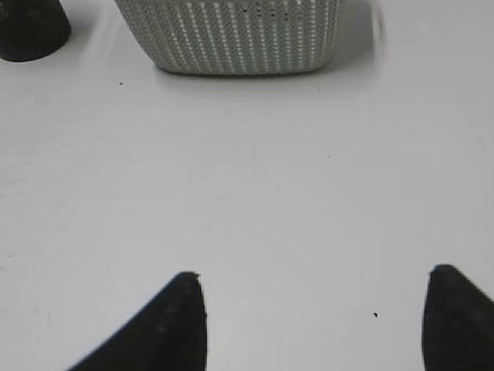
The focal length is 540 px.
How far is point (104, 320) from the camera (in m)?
0.361
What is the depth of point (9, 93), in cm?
50.5
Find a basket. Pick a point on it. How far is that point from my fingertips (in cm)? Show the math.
Where the fingertips would meet: at (316, 312), depth ~ 12.1 cm
Basket: at (230, 35), depth ~ 45.8 cm
Ahead = object depth - fingertip depth = 45.8 - 12.1 = 33.7 cm
Right of the fingertips ~ -7.5 cm
Down from the fingertips ~ -16.1 cm
Distance = sqrt(ahead**2 + right**2 + down**2) = sqrt(33.7**2 + (-7.5)**2 + (-16.1)**2) = 38.1 cm
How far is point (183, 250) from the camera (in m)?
0.392
